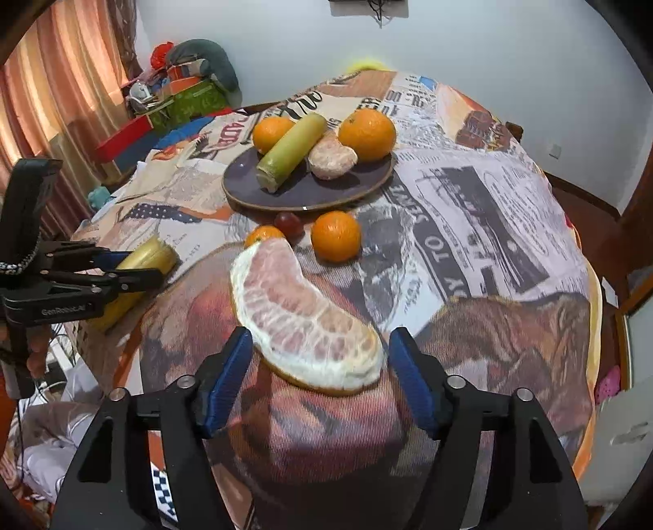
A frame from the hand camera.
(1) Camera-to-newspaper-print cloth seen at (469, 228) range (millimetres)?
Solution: Approximately 195 mm
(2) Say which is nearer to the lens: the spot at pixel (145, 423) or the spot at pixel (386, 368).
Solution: The spot at pixel (145, 423)
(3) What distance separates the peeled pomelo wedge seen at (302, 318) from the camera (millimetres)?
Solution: Approximately 132 mm
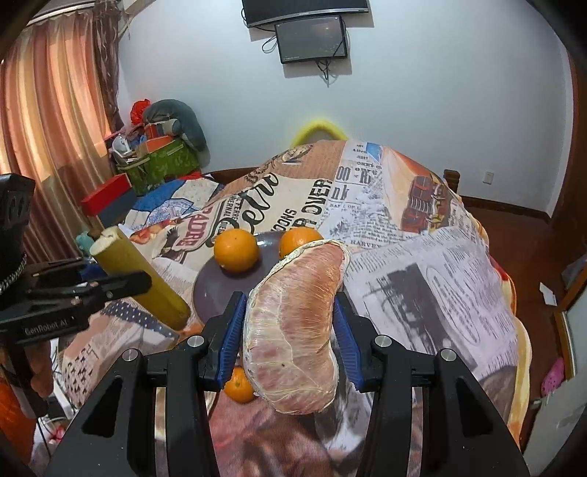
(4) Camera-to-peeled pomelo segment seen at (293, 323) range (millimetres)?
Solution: Approximately 104 mm
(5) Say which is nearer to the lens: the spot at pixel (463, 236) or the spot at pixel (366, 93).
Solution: The spot at pixel (463, 236)
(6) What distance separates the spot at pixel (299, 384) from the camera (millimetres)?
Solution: Approximately 88 mm
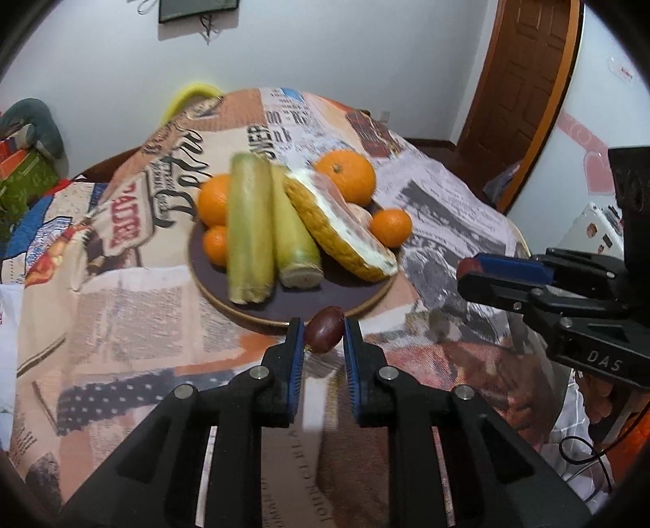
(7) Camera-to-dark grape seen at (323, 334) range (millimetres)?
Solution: Approximately 111 mm
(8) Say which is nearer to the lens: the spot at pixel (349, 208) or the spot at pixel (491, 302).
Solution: The spot at pixel (491, 302)
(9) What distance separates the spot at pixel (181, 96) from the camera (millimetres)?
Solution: Approximately 919 mm
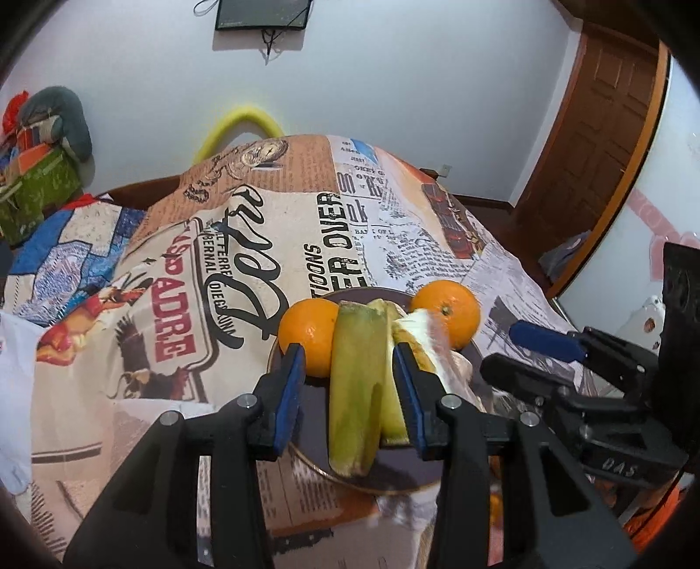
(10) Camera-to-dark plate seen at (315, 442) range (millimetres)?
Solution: Approximately 162 mm
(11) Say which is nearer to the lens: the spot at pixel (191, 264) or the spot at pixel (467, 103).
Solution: The spot at pixel (191, 264)
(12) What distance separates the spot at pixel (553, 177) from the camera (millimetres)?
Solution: Approximately 1531 mm
